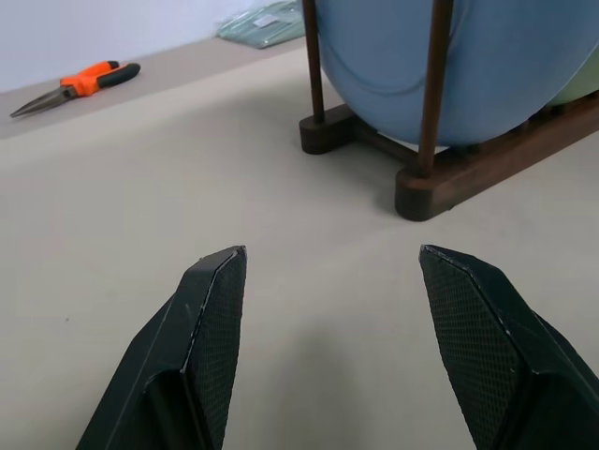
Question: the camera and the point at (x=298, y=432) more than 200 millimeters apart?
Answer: No

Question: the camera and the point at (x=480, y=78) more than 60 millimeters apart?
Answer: Yes

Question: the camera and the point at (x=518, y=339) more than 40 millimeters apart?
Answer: Yes

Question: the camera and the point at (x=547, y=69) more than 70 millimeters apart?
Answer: Yes

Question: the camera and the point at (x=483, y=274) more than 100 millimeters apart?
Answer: No

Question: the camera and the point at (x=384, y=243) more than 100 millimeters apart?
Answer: Yes

